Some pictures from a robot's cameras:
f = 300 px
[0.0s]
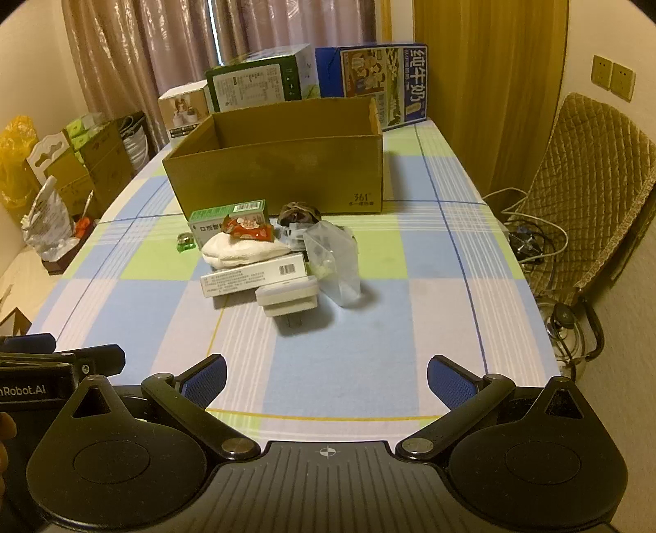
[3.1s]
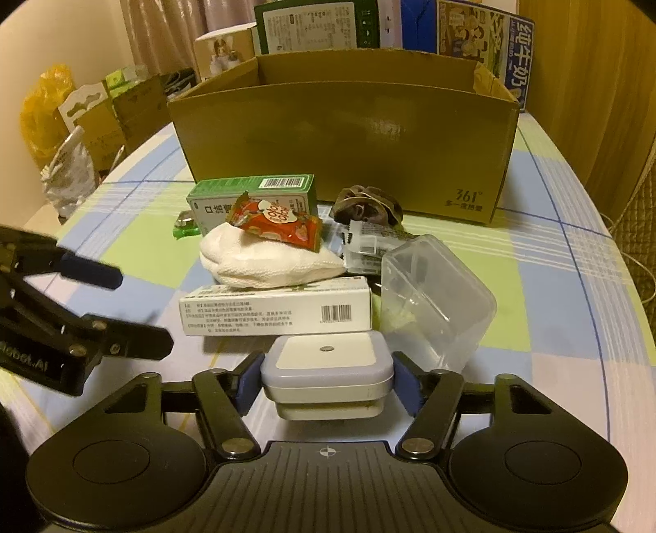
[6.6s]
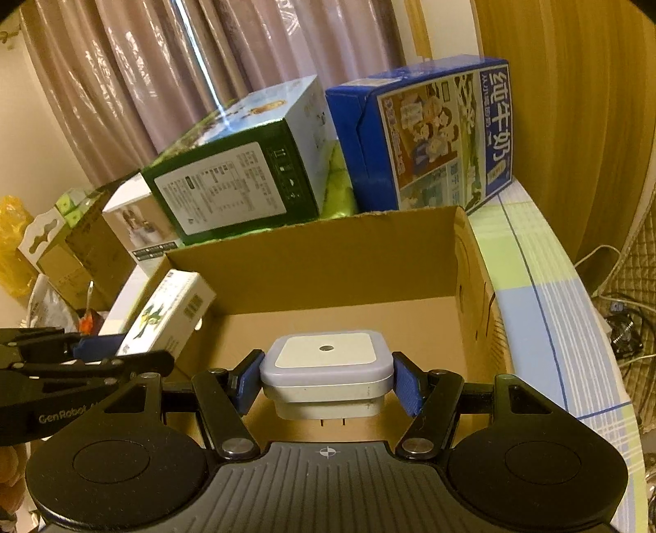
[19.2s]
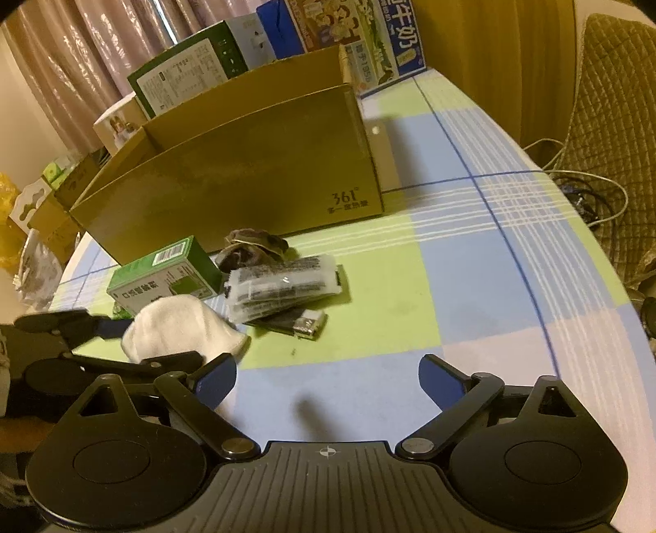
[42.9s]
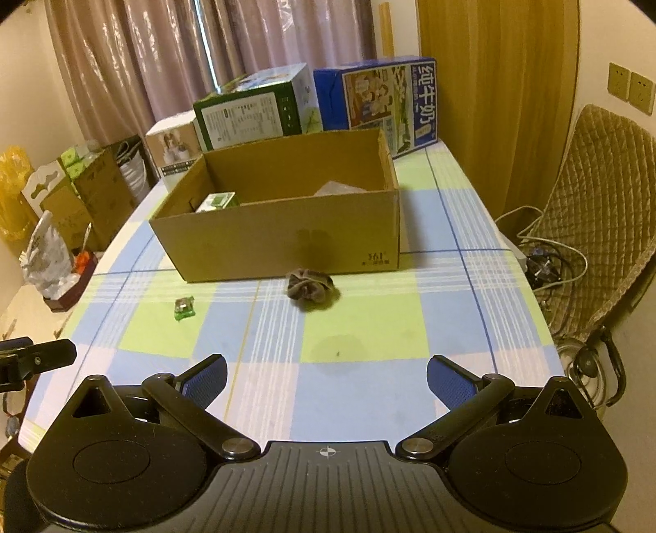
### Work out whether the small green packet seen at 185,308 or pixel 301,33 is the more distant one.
pixel 301,33

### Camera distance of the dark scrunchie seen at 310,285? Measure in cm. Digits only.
37.4

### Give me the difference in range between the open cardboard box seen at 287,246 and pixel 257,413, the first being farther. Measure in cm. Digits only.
8.9

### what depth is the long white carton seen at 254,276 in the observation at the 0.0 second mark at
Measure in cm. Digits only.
35.0

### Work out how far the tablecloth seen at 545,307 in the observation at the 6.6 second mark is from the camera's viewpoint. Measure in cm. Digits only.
29.5

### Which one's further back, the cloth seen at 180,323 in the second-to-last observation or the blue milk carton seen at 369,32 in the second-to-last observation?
blue milk carton

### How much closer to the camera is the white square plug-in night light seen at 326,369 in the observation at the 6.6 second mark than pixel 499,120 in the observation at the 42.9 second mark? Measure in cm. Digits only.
55.4

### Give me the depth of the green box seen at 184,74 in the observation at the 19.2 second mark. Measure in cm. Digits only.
36.3

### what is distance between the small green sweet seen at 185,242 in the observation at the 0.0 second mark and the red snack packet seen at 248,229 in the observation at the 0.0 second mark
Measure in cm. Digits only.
14.9

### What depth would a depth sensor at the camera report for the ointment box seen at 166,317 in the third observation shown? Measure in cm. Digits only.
18.8

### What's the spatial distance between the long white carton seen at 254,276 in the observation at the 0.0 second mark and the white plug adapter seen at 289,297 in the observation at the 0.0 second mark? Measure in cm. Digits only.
7.2

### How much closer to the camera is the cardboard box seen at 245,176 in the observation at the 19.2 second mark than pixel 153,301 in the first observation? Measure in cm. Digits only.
13.9

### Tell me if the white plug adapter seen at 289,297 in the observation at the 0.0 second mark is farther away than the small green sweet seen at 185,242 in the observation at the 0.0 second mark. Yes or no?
no

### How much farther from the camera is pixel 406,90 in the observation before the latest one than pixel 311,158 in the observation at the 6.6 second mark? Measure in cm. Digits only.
12.9

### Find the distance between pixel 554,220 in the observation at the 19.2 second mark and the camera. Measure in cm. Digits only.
21.9

